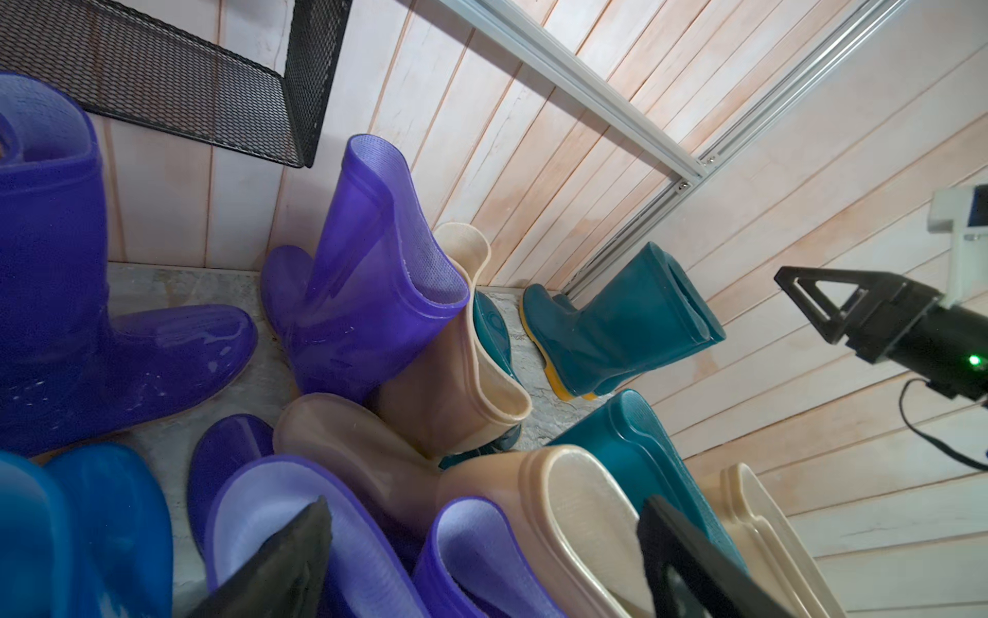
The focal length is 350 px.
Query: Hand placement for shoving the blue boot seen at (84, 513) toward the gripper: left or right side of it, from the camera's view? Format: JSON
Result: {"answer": "left"}
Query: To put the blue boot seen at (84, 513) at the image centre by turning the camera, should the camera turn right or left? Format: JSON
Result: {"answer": "left"}
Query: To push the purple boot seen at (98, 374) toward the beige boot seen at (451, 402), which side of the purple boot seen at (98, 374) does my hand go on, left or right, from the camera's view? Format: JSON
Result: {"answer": "left"}
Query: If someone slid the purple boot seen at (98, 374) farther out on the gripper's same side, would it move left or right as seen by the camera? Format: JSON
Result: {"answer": "left"}
